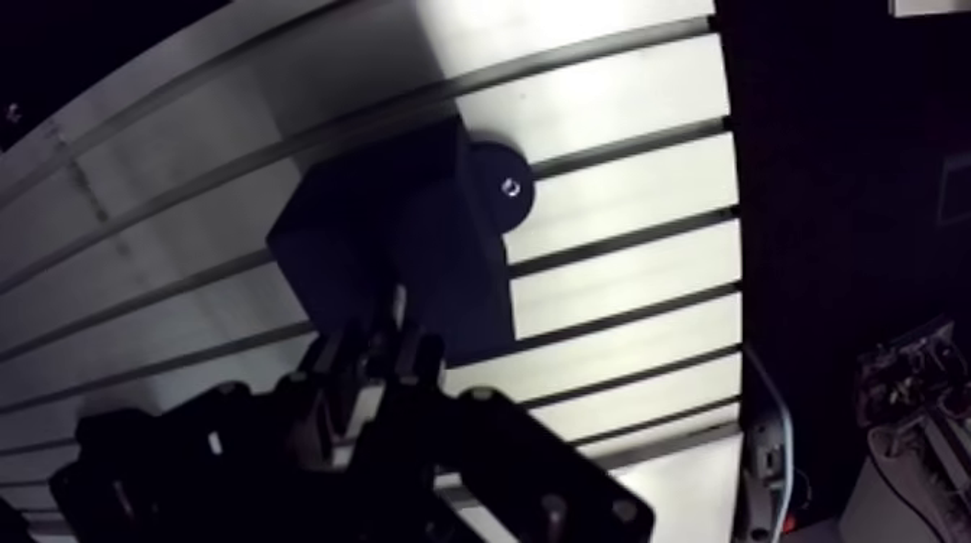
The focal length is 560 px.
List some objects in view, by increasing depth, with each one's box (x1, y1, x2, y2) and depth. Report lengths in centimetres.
- dark blue box: [267, 117, 514, 361], 19.2 cm
- black round disc: [471, 142, 535, 234], 24.3 cm

